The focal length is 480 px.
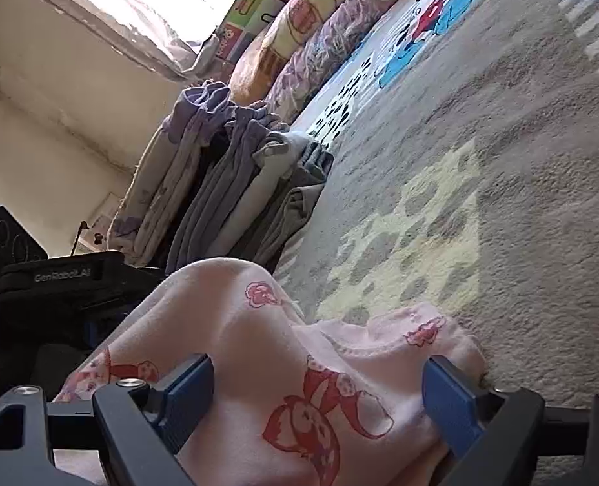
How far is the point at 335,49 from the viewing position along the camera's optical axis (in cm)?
112.6

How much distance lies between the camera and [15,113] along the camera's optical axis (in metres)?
2.25

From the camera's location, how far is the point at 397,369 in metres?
0.12

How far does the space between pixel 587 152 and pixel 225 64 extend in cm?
175.7

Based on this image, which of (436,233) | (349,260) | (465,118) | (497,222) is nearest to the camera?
(497,222)

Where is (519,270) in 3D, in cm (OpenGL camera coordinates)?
(7.8, -1.0, -15.9)

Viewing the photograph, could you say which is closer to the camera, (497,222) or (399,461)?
(399,461)

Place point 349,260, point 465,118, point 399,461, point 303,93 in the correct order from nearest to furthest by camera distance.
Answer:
point 399,461
point 465,118
point 349,260
point 303,93

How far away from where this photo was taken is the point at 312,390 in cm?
11.7

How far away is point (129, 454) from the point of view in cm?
6.6

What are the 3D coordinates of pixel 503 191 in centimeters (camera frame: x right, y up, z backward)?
(8.9, 2.3, -19.6)

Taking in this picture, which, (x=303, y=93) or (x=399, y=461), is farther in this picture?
(x=303, y=93)

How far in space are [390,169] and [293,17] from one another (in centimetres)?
106.3

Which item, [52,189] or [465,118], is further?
[52,189]

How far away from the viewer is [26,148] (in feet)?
7.20

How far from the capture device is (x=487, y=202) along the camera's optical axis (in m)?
0.20

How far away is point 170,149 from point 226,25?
4.228 feet

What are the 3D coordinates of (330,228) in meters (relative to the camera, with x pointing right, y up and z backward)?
(0.026, 0.012, -0.394)

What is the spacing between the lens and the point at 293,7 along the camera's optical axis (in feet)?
4.04

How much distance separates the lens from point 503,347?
0.476 ft

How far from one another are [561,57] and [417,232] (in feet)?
0.41

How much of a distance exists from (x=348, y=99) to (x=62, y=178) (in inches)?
78.51

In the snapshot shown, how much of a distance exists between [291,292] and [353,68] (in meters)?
0.67
